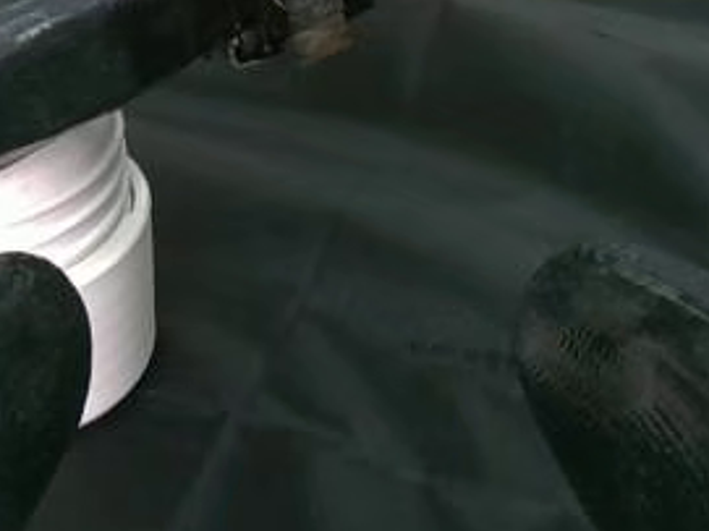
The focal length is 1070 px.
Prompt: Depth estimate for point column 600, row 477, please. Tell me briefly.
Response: About 8.6cm.

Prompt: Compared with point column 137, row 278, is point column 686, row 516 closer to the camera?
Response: yes

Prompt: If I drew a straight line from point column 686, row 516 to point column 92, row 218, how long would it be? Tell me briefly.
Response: They're about 12.2cm apart.

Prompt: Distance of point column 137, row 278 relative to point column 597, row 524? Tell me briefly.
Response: It's about 11.7cm.

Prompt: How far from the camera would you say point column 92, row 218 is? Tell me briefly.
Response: Point column 92, row 218 sits about 17.3cm away.

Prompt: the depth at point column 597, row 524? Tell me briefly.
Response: It's 8.9cm away.

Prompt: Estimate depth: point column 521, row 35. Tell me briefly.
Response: About 32.2cm.

